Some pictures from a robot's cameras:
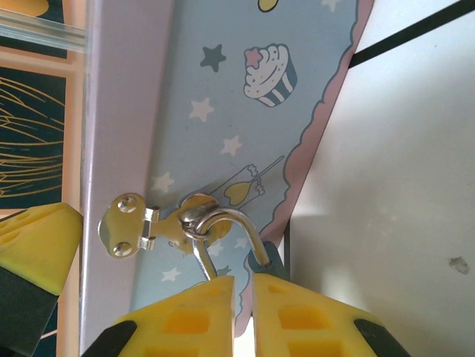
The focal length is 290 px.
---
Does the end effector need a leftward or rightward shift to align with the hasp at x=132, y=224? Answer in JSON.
{"value": "left"}
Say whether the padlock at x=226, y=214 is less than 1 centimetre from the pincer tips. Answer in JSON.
{"value": false}
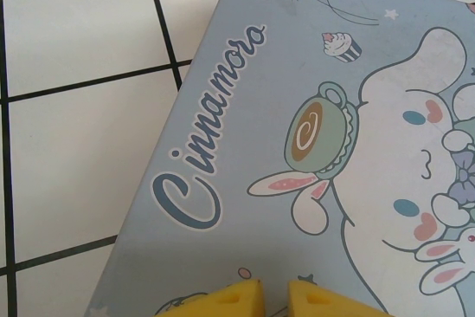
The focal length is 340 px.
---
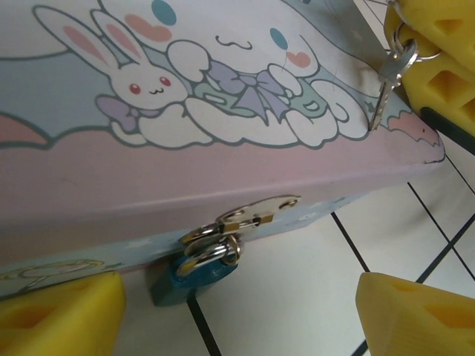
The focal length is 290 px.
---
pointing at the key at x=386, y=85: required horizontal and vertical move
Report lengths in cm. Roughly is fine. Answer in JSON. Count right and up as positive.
{"right_cm": 5, "up_cm": 6}
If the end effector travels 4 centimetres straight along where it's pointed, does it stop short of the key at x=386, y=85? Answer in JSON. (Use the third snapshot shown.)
{"value": false}
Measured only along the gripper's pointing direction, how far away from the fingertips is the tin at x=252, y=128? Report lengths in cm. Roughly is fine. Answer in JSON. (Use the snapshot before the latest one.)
{"value_cm": 4}
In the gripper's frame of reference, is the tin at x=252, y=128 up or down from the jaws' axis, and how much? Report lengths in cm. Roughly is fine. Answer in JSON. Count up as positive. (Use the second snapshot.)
{"up_cm": 4}
